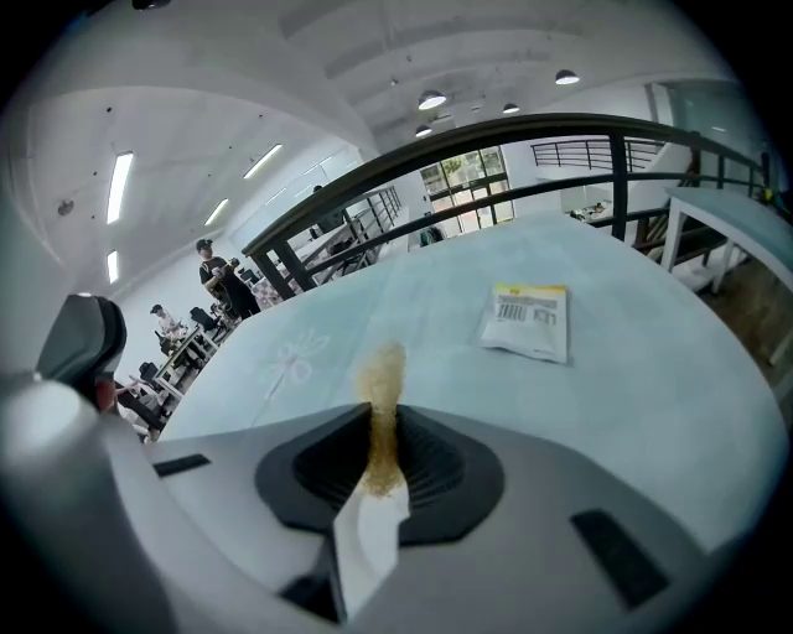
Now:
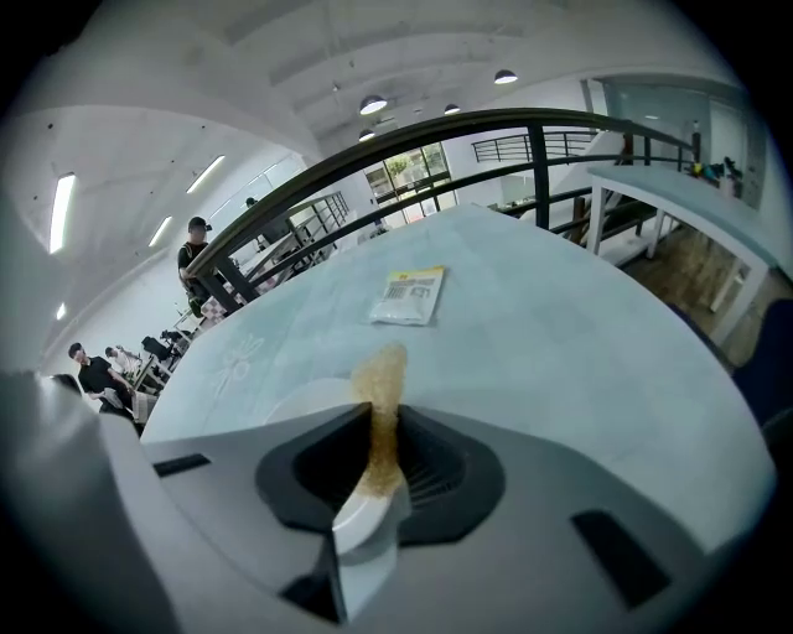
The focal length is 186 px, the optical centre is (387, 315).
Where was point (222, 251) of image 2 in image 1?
[280, 236]
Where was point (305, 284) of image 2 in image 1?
[376, 280]
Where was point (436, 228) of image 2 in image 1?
[532, 237]
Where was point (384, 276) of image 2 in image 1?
[487, 287]
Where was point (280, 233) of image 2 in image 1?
[333, 223]
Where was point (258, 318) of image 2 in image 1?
[318, 312]
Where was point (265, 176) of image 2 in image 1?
[321, 167]
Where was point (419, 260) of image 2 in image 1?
[526, 273]
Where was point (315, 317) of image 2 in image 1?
[399, 324]
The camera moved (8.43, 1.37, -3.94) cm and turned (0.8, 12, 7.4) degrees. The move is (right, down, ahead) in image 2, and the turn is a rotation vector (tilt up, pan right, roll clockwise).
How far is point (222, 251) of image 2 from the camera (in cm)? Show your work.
Match in image 1: (280, 236)
Lens distortion: too large to triangulate
Depth by eye ≈ 57.8 cm
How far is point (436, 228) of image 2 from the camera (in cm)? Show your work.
Match in image 1: (532, 237)
Lens distortion: too large to triangulate
Depth by eye ≈ 37.7 cm
